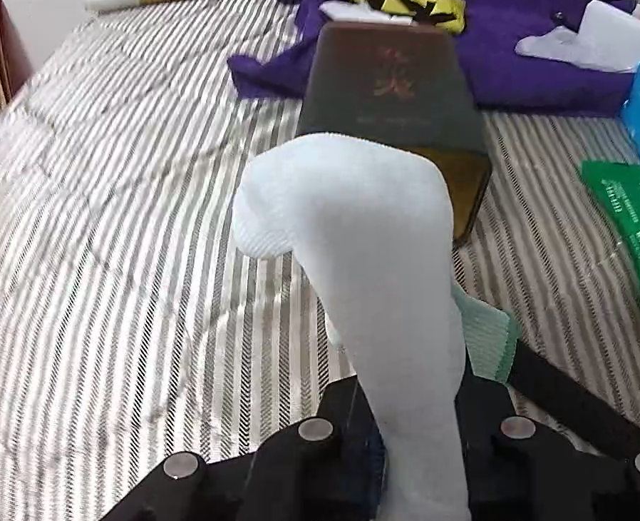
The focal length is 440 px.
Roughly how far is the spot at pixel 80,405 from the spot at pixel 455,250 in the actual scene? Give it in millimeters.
191 millimeters.
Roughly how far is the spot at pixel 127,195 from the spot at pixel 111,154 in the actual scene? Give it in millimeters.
45 millimeters.
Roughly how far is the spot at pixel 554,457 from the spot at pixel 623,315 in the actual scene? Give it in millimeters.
156 millimeters.
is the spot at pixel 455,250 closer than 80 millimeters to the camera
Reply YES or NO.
NO.
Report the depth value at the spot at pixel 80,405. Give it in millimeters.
167 millimeters.
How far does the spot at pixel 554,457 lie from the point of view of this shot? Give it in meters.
0.06 meters.
